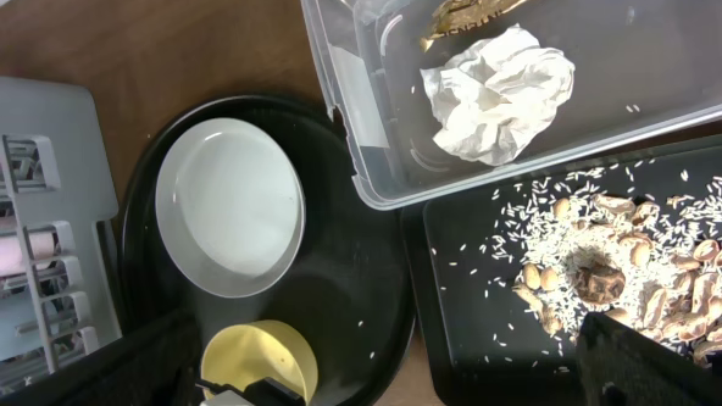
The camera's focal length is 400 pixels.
tool tip to the round tray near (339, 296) along axis ... 9.5 in
the yellow bowl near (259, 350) approach-axis distance ahead of gripper ... 9.1 in
the round tray left-right offset relative to the gripper ... 1.9 in to the left
